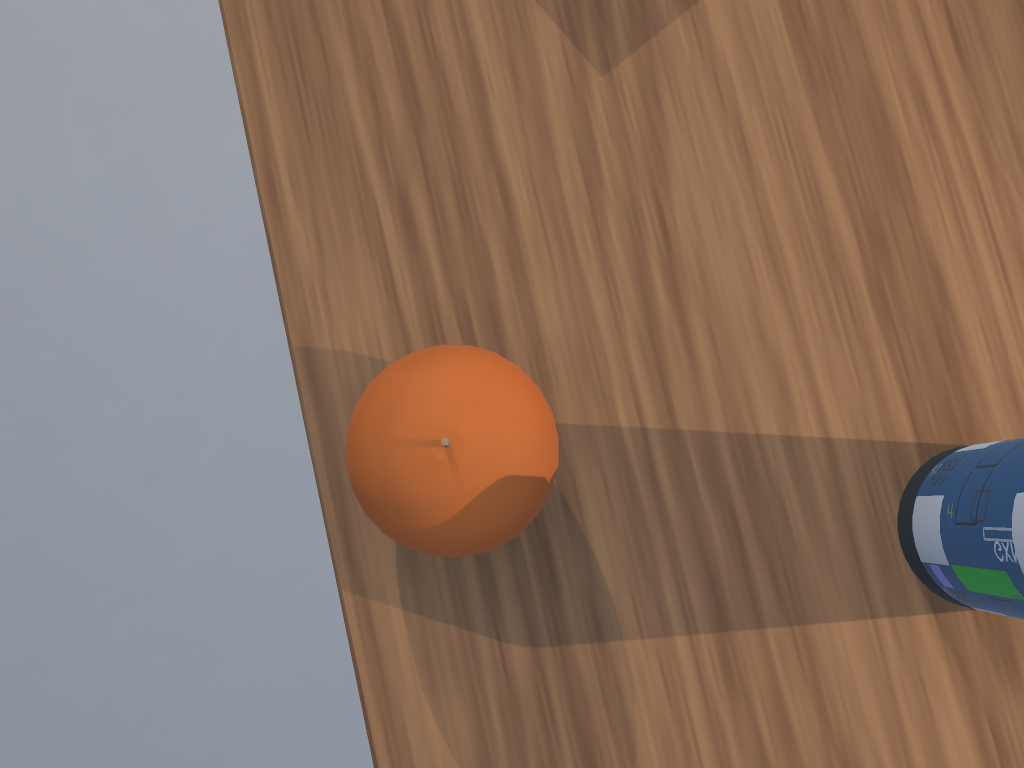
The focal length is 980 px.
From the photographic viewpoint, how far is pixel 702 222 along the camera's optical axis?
40.7 cm

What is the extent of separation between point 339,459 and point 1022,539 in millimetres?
245

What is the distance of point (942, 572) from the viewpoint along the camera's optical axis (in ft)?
1.182

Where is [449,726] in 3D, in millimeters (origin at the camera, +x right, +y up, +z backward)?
(-24, -133, -381)

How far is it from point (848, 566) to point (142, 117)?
128.3cm

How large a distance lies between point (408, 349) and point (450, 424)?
0.083m

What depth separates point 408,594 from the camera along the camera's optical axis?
0.387 meters

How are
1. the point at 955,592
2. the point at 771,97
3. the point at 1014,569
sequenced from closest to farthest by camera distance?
the point at 1014,569 < the point at 955,592 < the point at 771,97

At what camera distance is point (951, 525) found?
0.343 meters

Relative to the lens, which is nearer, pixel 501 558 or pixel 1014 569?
pixel 1014 569

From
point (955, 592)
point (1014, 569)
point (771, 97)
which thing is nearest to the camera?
point (1014, 569)

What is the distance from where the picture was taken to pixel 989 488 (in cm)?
32.2

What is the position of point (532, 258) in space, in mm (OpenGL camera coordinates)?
(8, 52, -405)

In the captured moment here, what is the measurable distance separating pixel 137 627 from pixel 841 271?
1160 mm

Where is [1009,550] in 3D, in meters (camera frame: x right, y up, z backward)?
(0.155, -0.052, -0.305)

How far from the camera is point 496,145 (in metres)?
0.411

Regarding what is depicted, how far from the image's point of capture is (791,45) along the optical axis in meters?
0.417

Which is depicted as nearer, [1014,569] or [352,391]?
[1014,569]

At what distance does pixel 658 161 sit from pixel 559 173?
0.042 metres

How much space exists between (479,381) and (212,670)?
1.105 metres

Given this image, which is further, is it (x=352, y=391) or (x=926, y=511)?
(x=352, y=391)

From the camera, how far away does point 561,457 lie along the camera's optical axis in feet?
1.294

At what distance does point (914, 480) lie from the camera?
1.275 ft
